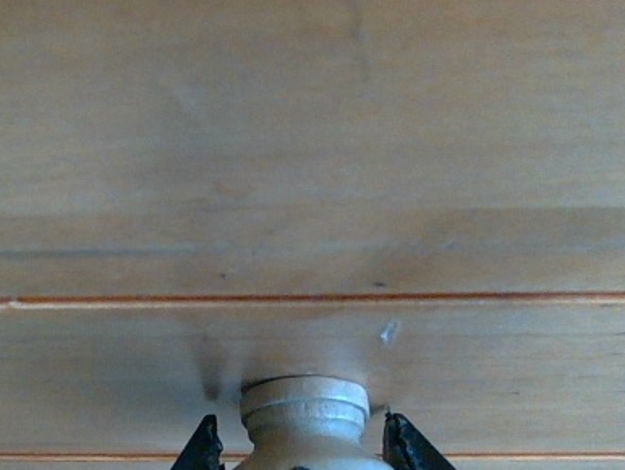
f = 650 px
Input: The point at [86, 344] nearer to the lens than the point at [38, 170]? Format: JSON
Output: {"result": false}
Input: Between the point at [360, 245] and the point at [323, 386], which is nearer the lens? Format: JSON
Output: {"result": "point at [360, 245]"}
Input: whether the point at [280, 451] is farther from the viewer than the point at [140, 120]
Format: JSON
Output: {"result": true}
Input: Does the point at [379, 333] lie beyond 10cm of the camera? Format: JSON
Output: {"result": false}
